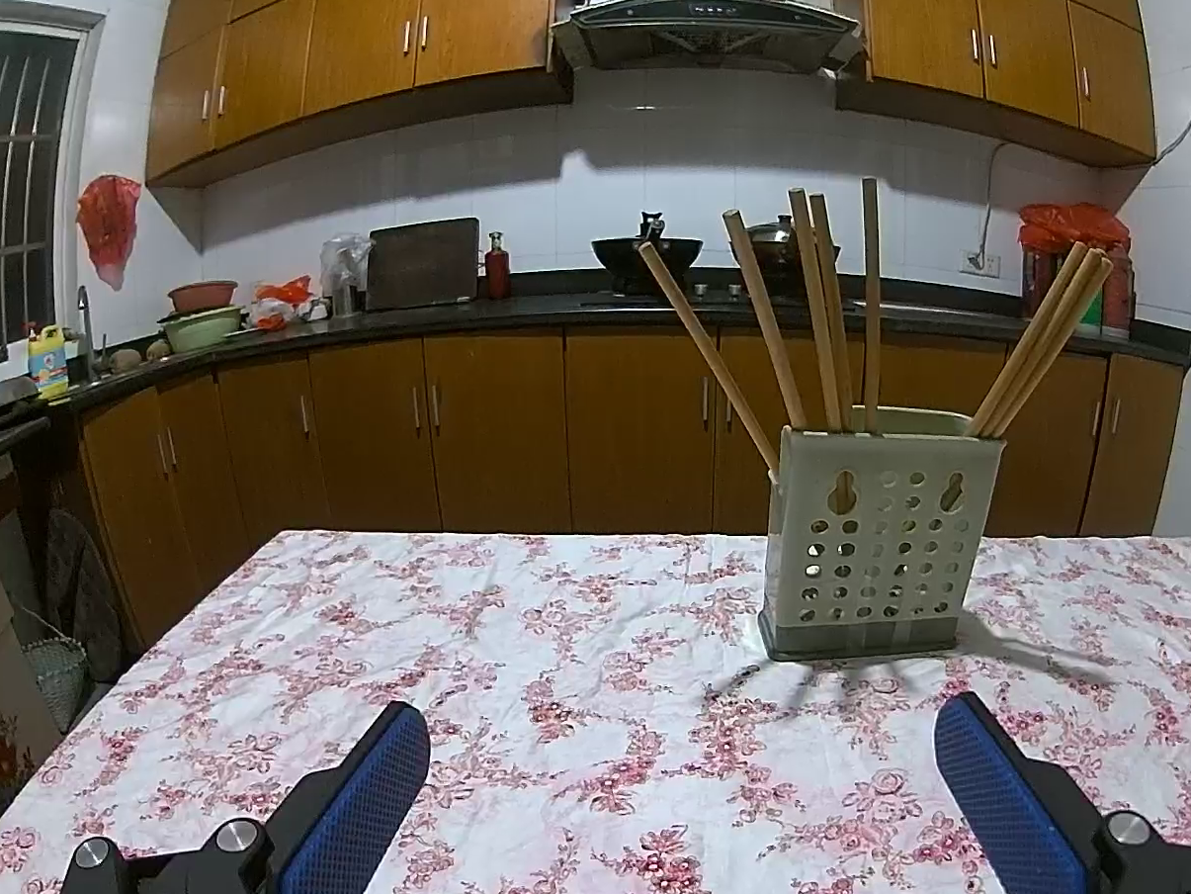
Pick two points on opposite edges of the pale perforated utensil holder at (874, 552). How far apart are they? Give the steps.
Real span ~ 15.8 cm
Edge pixels: (869, 654), (893, 408)
Apparent span = sqrt((893 - 869)**2 + (654 - 408)**2) = 247 px
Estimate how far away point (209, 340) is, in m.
1.636
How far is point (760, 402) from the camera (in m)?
1.532
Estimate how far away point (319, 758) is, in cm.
26.6
